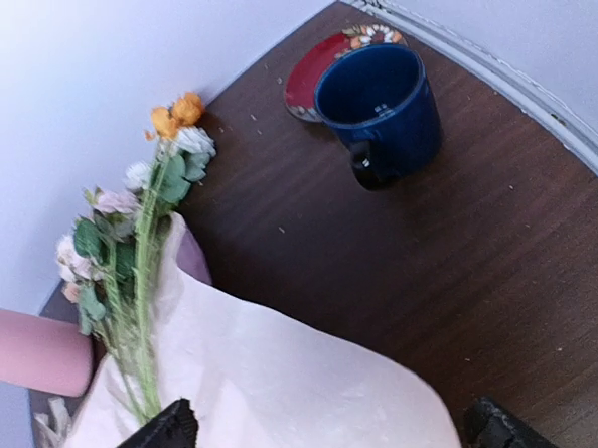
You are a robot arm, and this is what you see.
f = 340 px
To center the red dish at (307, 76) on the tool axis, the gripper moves 0.027m left and 0.116m up.
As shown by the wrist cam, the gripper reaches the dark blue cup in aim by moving up.
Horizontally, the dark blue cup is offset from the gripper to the right.
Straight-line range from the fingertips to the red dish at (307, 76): 0.390m.
